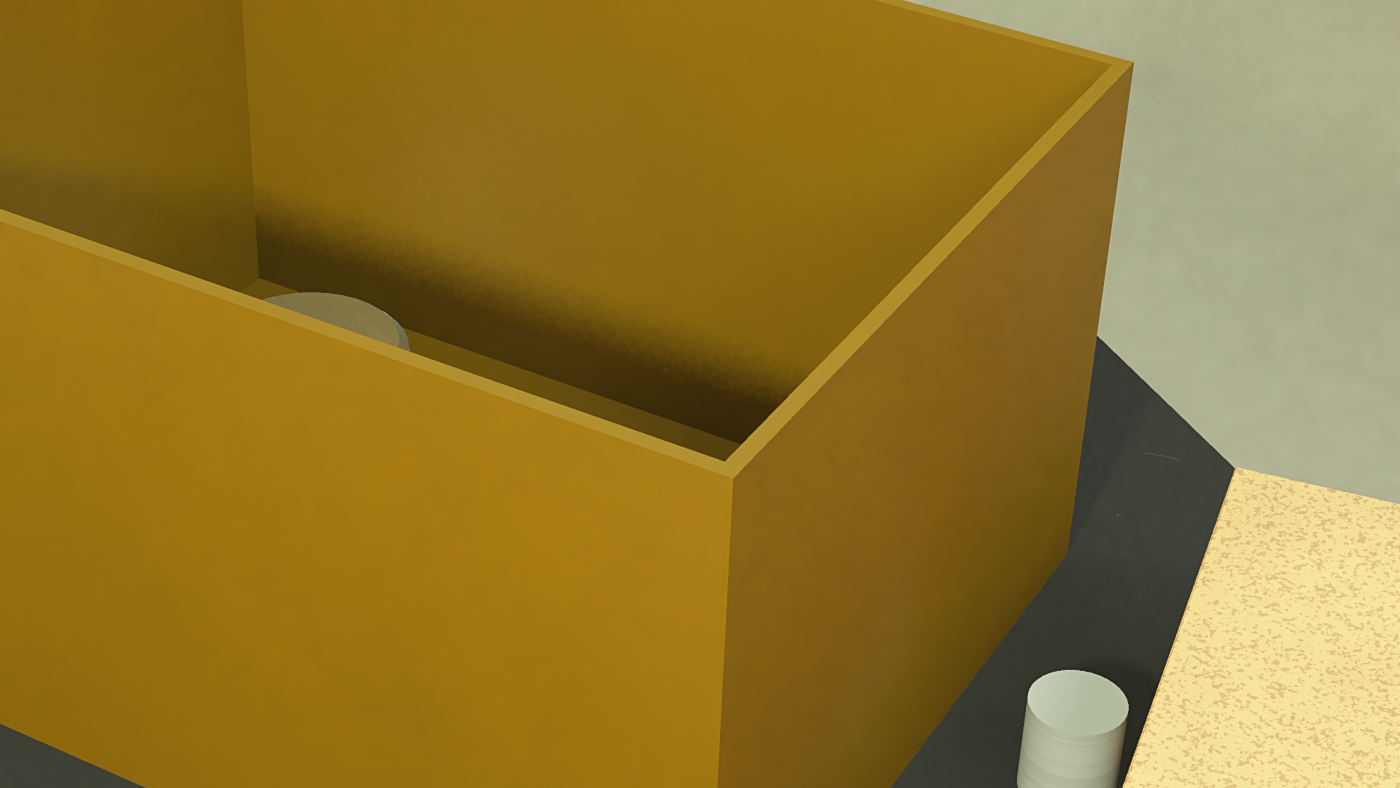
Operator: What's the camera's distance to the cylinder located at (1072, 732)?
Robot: Approximately 38.2in.
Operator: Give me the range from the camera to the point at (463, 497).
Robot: Approximately 32.9in.
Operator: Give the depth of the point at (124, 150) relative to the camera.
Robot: Approximately 45.2in.
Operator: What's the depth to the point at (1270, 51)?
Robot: Approximately 138.8in.
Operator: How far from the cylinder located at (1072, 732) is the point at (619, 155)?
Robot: Approximately 12.2in.
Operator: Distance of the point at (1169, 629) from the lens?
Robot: Approximately 42.6in.
